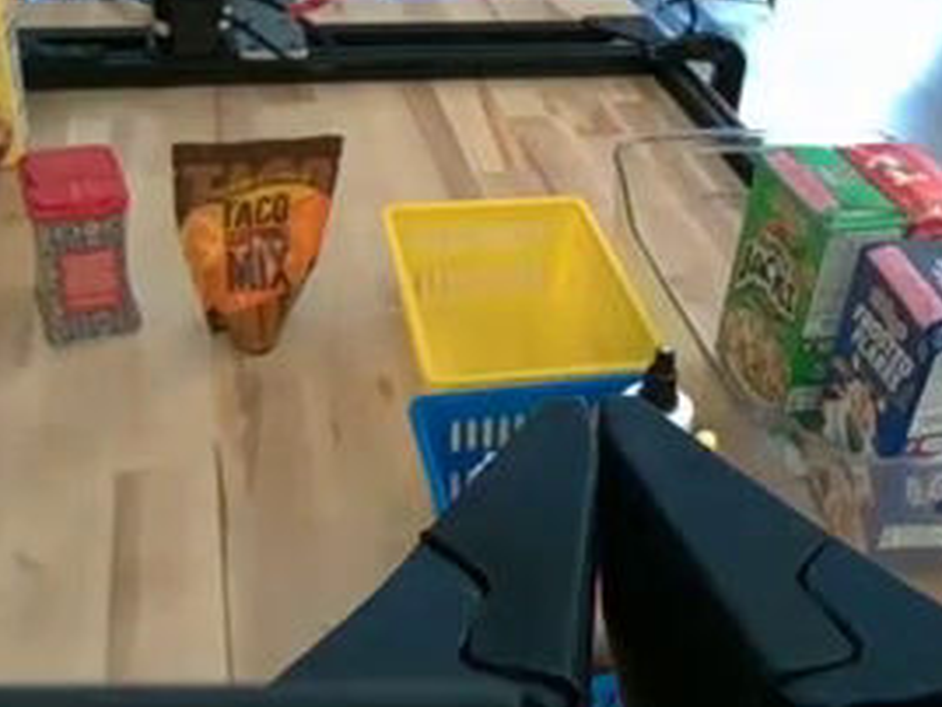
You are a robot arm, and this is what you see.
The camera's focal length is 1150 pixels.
Q: Is the taco mix packet at pixel <253, 187> small enough across to fit a 0.1 m opening? (Y/N)
A: Y
Q: As seen in the photo, which lies farther from the camera: the green carton at pixel <821, 215> or the yellow basket at pixel <520, 299>?
A: yellow basket
Q: What's the camera depth reading for the taco mix packet at pixel <253, 187>? I need it in metres.
A: 0.546
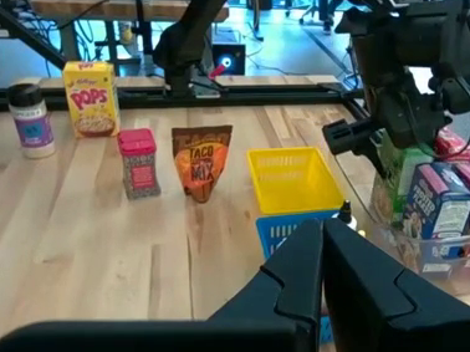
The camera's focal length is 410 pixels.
Q: Is the orange-brown taco mix pouch at pixel <200, 143> small enough across to fit a 0.042 m opening? (Y/N)
A: N
Q: As seen in the photo, which lies farther from the camera: the orange-brown taco mix pouch at pixel <200, 143> or the yellow basket at pixel <295, 183>?
A: yellow basket
